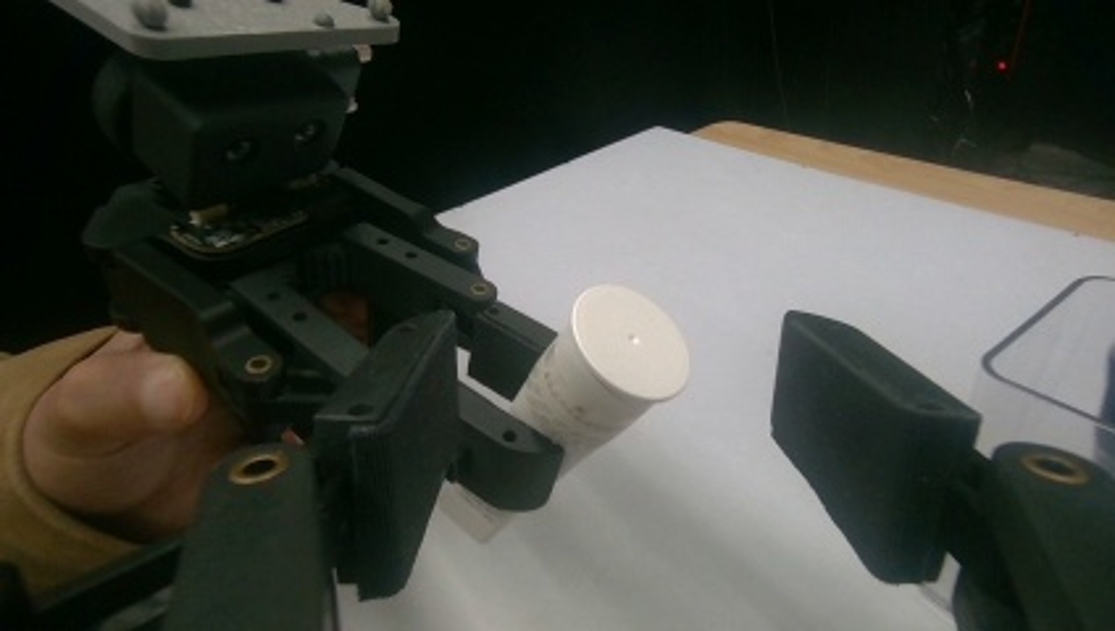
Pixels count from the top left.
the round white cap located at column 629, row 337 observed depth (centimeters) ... 11
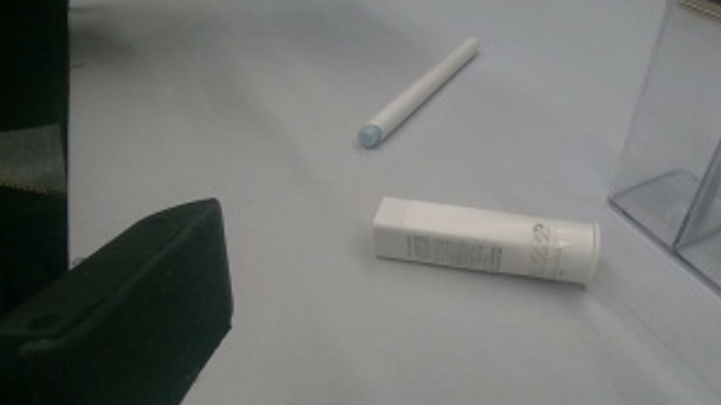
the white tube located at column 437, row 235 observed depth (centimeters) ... 21
